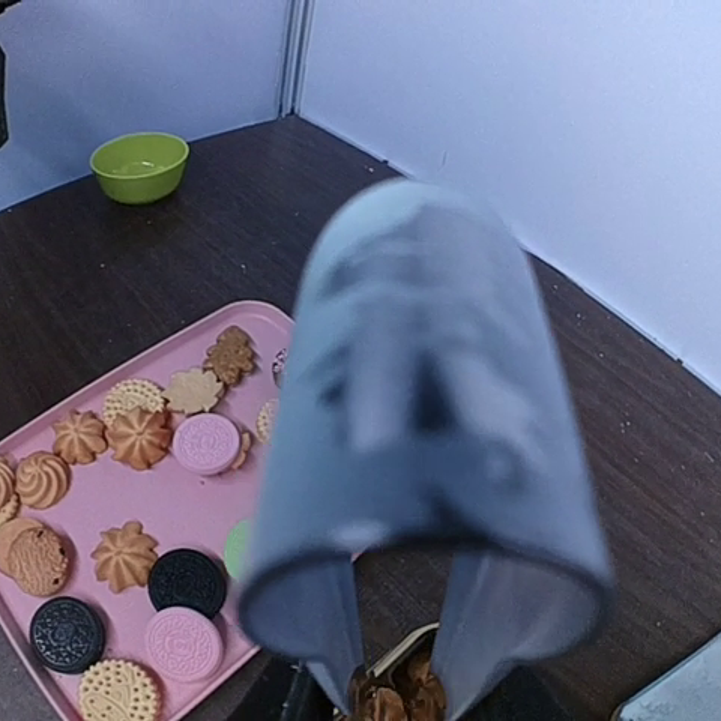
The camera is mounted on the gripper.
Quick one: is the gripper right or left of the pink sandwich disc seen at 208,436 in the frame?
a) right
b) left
a
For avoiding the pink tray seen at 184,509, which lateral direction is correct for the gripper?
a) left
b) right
b
